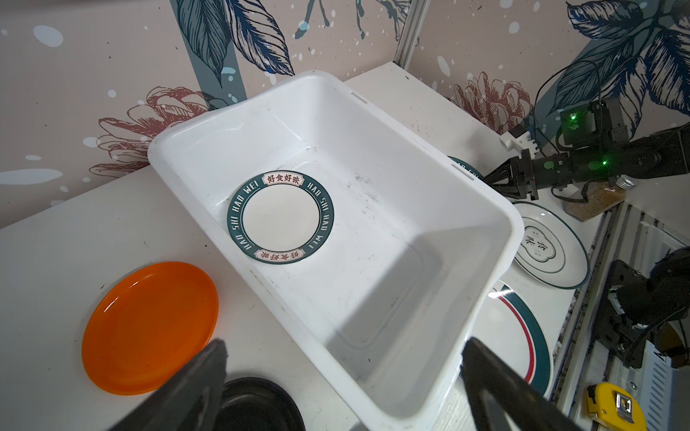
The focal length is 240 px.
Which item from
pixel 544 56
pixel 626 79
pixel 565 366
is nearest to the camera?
pixel 565 366

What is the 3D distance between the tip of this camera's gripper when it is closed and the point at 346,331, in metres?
0.290

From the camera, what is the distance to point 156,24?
367mm

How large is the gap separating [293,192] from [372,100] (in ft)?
1.251

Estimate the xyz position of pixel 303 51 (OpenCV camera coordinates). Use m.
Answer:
(-0.095, -0.352, 0.577)

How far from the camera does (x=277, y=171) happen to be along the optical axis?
471mm

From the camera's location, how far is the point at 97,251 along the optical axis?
0.367m

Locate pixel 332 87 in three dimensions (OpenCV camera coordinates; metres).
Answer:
(-0.019, -0.205, 0.434)

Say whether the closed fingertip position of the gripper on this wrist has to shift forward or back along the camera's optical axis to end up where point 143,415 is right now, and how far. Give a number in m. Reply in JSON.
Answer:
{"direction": "back", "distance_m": 0.033}

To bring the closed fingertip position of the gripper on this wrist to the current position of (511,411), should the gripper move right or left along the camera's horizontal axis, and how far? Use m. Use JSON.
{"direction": "right", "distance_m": 0.048}

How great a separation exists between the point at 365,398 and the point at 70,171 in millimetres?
543

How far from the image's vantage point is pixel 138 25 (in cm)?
35.4

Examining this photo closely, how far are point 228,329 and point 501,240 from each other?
0.391 meters

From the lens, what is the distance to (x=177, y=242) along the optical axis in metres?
0.392

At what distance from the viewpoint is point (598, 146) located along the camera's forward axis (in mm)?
404

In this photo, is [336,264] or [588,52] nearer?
[336,264]

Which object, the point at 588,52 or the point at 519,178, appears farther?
the point at 588,52

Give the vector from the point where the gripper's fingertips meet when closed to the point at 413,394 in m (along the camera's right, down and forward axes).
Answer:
(0.067, 0.110, 0.132)

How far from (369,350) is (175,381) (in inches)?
12.80

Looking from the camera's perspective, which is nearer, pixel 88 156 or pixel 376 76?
pixel 88 156

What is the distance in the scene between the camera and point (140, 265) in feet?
1.199

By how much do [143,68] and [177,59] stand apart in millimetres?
53

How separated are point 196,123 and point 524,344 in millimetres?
582

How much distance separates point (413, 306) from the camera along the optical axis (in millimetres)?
393

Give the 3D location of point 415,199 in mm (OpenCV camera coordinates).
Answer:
(129, -19, 434)

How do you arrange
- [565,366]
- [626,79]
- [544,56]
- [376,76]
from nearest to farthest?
[565,366] → [626,79] → [544,56] → [376,76]

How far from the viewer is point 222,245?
0.250m
